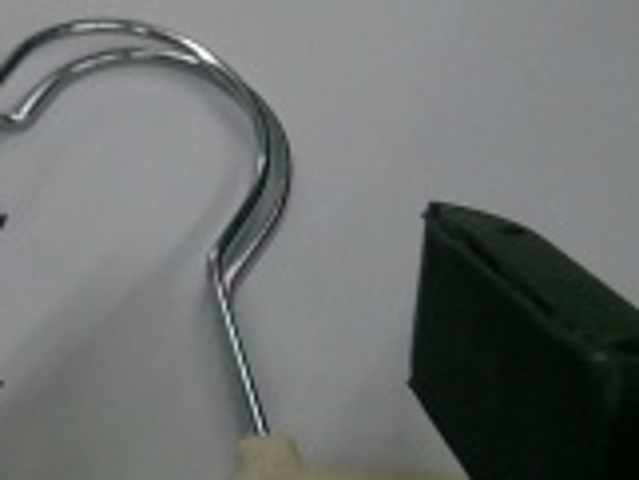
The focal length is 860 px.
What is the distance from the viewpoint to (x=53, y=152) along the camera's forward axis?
5.45 inches

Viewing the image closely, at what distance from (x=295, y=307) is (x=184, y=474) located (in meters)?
0.03

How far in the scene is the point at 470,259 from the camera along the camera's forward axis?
0.301ft

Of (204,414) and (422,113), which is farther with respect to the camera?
(422,113)

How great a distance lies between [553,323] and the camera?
0.268 ft

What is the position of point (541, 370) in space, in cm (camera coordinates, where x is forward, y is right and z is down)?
(8.2, 1.9, 1.1)

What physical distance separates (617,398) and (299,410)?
6.1 centimetres

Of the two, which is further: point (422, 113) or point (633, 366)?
point (422, 113)

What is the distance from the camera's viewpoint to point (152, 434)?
12.1 cm

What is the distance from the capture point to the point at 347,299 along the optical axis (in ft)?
0.46

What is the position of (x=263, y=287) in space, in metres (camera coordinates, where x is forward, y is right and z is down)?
(0.137, -0.009, 0.007)

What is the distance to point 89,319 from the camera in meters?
0.13

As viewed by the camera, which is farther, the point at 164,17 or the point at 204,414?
the point at 164,17

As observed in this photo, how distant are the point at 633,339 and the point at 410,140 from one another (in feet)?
0.28

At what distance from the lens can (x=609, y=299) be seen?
84 mm

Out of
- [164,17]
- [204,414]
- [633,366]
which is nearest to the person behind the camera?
[633,366]

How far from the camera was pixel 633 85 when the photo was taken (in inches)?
7.09

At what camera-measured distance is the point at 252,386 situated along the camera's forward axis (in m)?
0.13

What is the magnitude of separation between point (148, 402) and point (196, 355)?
1.0 cm

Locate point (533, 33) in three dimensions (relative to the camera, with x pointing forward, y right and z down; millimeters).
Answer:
(181, 40, -40)

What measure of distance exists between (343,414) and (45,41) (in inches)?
3.25

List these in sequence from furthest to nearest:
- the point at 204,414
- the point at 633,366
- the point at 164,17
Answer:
the point at 164,17 > the point at 204,414 > the point at 633,366

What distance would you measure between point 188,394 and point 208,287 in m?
0.02
